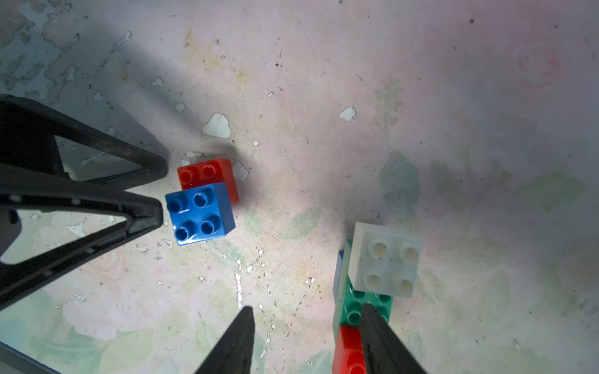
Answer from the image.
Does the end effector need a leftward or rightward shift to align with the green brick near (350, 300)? right
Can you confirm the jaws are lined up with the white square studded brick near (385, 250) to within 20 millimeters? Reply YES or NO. NO
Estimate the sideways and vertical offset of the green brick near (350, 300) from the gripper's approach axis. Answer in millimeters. right: 29 millimeters and down: 28 millimeters
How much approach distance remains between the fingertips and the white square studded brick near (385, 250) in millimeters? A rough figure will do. around 22 millimeters
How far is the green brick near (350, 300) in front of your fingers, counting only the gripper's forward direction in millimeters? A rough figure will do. around 28 millimeters
